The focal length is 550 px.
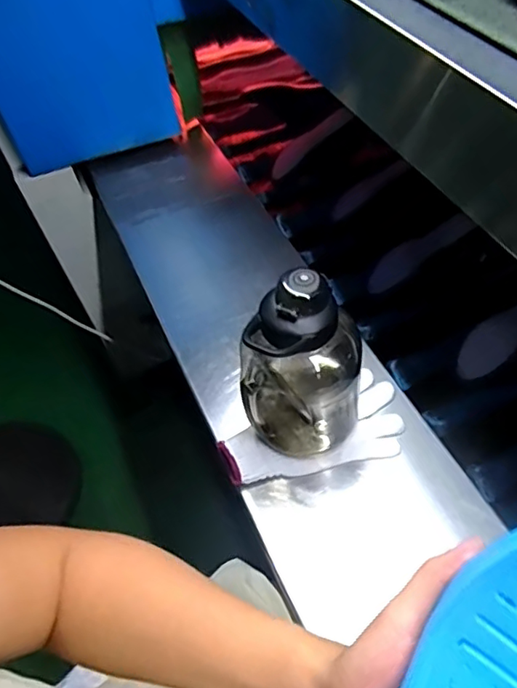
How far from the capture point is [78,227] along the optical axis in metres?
1.06

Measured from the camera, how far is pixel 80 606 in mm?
315

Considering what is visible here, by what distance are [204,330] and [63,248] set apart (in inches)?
17.59

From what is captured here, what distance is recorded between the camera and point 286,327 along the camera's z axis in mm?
511

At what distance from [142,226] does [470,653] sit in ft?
2.65

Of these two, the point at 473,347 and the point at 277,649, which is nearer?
the point at 277,649

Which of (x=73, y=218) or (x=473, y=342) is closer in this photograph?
(x=473, y=342)

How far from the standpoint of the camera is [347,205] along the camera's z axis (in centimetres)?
94.2

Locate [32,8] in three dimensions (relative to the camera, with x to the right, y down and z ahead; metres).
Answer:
(-0.417, -0.634, 1.129)

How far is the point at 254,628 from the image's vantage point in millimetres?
279

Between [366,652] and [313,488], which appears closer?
[366,652]

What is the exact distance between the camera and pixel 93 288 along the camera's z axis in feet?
3.81

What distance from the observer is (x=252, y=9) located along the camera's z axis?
0.63 metres

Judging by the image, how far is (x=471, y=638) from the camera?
21.8 cm

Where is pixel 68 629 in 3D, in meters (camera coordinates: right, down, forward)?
(-0.102, 0.160, 0.321)

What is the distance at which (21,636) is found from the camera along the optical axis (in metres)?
0.29

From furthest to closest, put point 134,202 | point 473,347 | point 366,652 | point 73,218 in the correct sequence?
point 73,218 > point 134,202 > point 473,347 > point 366,652

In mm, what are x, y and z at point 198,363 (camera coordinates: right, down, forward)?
(-73, 27, 738)

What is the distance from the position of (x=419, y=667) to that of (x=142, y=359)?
1171mm

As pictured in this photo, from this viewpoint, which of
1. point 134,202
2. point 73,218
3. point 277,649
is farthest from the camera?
point 73,218

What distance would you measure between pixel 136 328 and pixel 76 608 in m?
1.01

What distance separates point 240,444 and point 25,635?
13.89 inches

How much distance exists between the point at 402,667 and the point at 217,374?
0.52 metres
